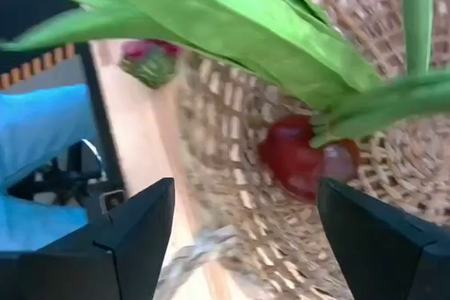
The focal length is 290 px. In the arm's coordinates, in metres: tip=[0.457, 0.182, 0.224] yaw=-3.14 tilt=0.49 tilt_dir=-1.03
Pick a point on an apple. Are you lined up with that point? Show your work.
Apple: pixel (298, 159)
Where the gripper would land: (283, 175)
Gap right in the picture ≈ 0.015 m
Gap up in the picture ≈ 0.014 m
Picture right, in the arm's axes = (cos(yaw), sin(yaw)) = (cos(-3.14), sin(-3.14)) = (-1.000, -0.002)
Picture up, in the arm's axes = (-sin(yaw), cos(yaw)) = (0.002, -1.000)
Move = gap right × picture right + gap up × picture up = 0.015 × (-1.000, -0.002) + 0.014 × (0.002, -1.000) = (-0.015, -0.014) m
Target = tip + move = (0.457, 0.182) + (-0.015, -0.014) = (0.442, 0.168) m
Distance to move = √((-0.015)² + (-0.014)²) = 0.021 m
Lined up (within 0.02 m)? 0.021 ≥ 0.02, so no
